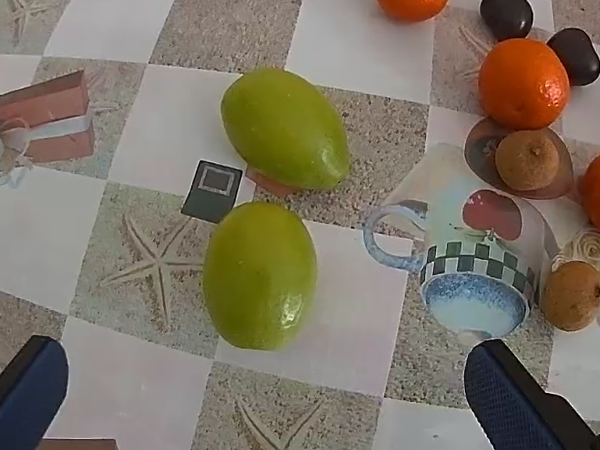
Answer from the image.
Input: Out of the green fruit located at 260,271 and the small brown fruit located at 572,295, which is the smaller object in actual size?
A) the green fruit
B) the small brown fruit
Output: B) the small brown fruit
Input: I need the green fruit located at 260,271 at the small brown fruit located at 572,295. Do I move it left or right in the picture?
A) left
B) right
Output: B) right
